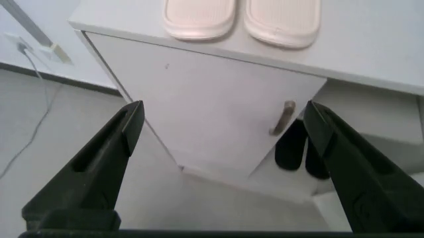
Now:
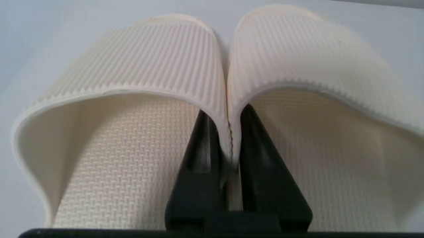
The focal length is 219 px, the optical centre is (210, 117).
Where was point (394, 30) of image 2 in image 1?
out of view
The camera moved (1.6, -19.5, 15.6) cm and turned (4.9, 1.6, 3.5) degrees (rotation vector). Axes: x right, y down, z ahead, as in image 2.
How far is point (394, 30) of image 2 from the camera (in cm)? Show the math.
Same point in image 1: out of view, so can't triangulate
Depth ~ 19.6 cm
